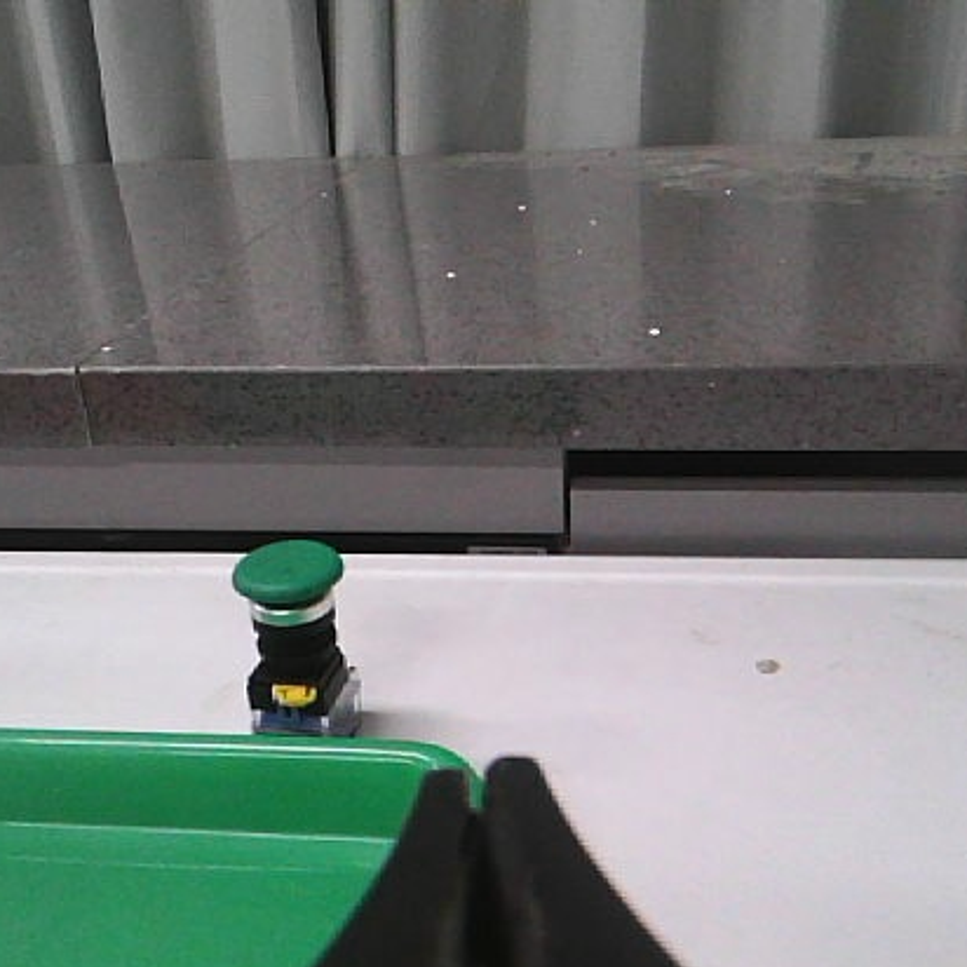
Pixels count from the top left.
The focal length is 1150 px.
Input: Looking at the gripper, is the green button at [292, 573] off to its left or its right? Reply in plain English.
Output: From the hand's current position, the green button at [292, 573] is to the left.
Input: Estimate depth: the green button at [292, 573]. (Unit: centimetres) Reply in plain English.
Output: The green button at [292, 573] sits 39.4 cm from the camera.
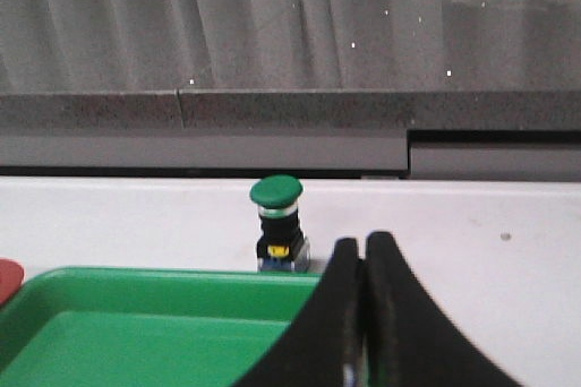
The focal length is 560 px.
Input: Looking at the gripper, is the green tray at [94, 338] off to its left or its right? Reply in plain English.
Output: From the hand's current position, the green tray at [94, 338] is to the left.
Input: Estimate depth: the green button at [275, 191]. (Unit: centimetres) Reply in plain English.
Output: The green button at [275, 191] sits 39.9 cm from the camera.
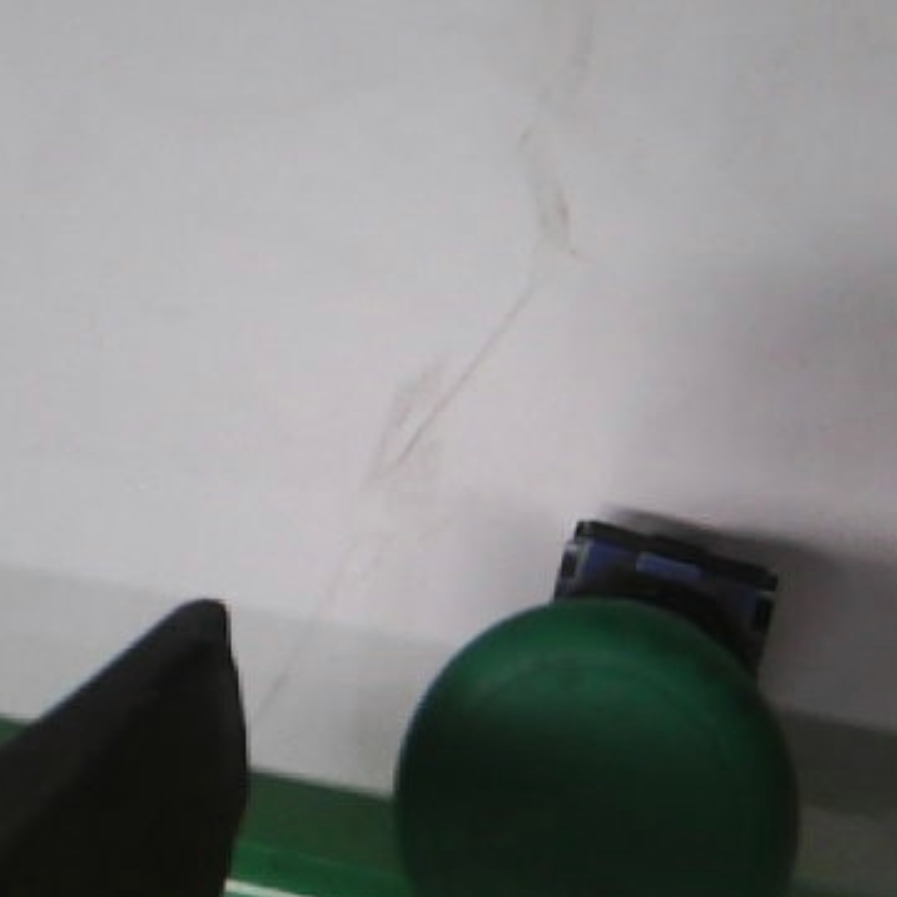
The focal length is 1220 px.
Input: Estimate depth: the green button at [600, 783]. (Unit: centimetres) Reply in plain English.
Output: The green button at [600, 783] sits 11.7 cm from the camera.
